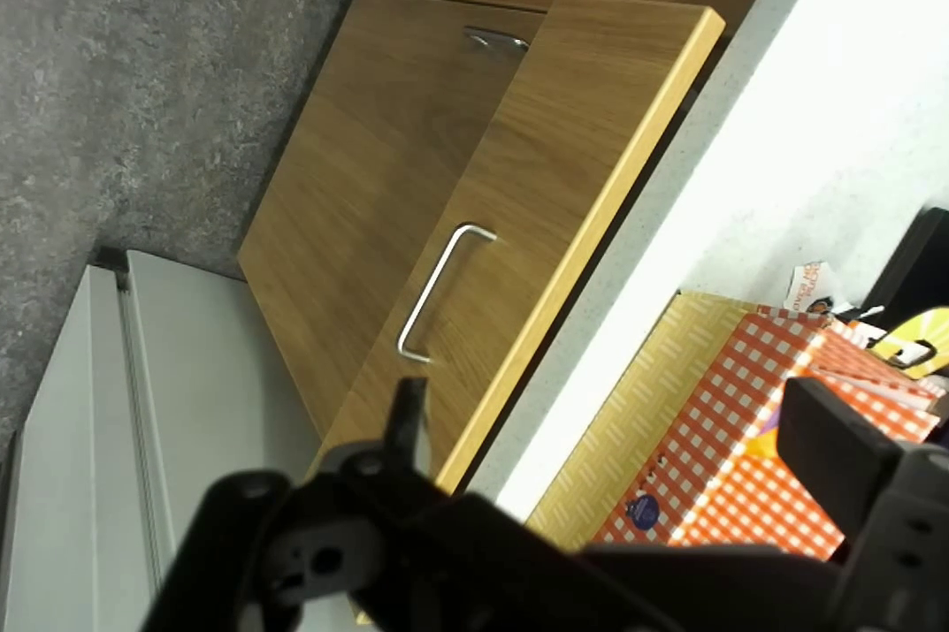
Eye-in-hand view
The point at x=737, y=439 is 10 cm above the counter.
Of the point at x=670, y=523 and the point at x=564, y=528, the point at x=670, y=523 is higher.
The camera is 27 cm above the counter.
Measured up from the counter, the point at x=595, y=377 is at 0 cm.
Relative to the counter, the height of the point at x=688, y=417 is 7 cm.
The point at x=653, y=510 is 9 cm above the counter.
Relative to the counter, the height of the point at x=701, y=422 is 8 cm.
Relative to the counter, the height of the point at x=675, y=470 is 8 cm.
